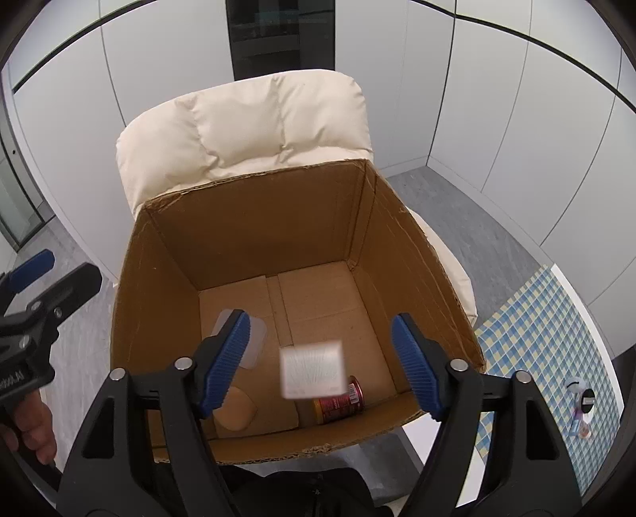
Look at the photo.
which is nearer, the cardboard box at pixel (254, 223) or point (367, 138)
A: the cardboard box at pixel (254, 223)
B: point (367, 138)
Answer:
A
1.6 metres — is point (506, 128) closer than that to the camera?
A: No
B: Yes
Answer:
B
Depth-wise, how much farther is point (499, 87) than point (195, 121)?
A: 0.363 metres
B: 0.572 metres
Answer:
A
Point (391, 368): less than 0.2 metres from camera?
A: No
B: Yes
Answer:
A
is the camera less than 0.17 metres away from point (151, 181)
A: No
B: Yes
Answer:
A
